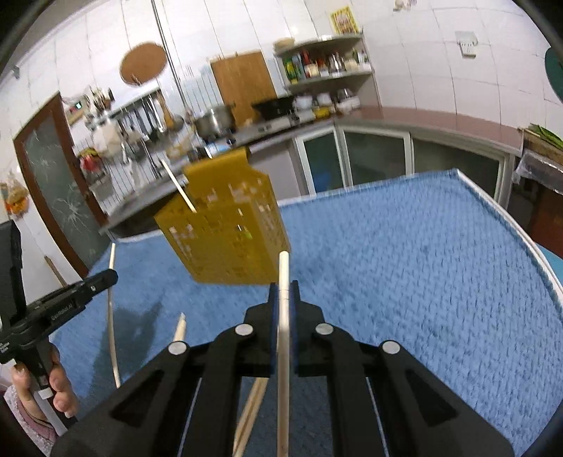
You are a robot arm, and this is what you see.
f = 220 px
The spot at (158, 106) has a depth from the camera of 113.2 centimeters.
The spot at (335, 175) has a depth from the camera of 141.4 centimeters.
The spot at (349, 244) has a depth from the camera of 30.6 centimeters.
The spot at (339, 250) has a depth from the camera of 30.3 centimeters.
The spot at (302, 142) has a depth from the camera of 119.1 centimeters.
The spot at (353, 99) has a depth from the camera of 145.3 centimeters.
